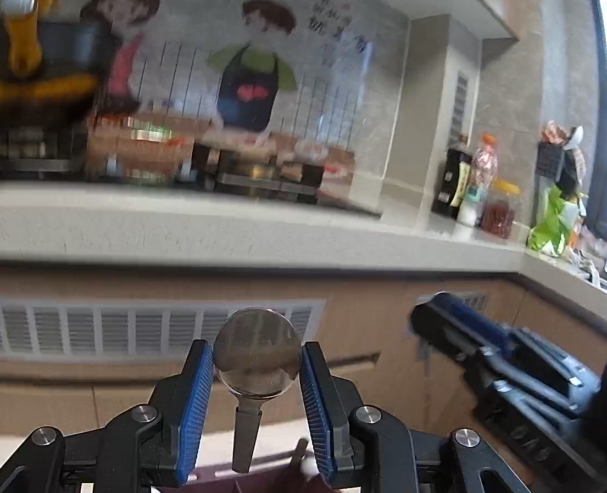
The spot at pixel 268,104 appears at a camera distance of 873 mm.
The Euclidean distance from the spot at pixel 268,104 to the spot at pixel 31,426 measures 897 mm.
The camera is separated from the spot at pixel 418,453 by 68 mm.
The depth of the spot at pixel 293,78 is 879 mm.
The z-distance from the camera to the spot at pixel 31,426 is 278 mm.
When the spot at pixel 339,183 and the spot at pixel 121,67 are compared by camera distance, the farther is the spot at pixel 339,183.
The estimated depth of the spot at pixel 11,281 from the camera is 233 mm.
